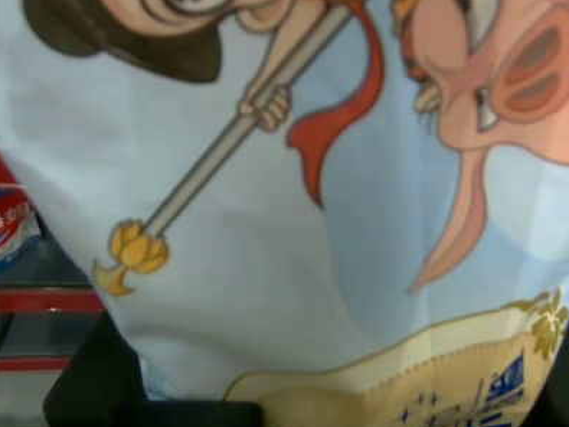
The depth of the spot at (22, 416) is 1010 mm.
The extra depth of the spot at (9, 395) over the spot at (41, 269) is 305 mm.
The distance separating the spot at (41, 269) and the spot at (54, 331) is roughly 387 mm.
